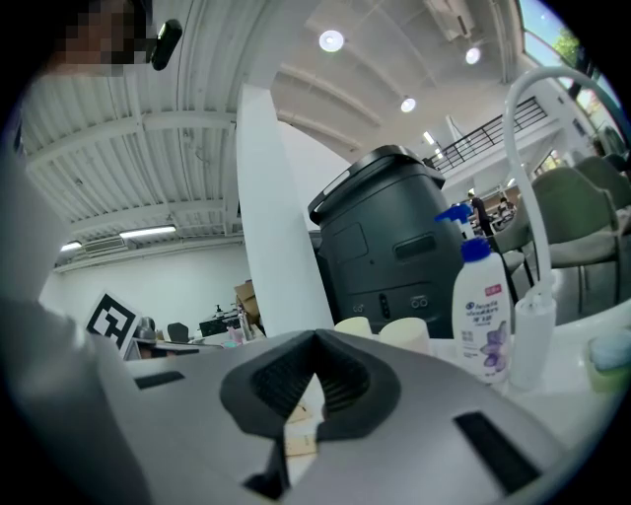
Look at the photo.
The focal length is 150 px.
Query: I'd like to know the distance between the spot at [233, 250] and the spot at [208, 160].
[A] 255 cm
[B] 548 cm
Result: A
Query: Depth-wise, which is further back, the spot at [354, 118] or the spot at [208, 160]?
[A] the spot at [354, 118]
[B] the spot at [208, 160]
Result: A
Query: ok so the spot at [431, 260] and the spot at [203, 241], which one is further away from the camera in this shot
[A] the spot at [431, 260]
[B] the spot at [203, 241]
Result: B
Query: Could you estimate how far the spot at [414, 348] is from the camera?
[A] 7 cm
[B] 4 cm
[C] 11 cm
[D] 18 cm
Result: D
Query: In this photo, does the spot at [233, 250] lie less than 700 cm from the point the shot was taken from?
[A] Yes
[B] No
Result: A
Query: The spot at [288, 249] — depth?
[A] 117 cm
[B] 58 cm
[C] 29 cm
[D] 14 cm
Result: B
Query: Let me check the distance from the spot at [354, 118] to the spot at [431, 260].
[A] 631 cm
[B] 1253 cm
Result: A
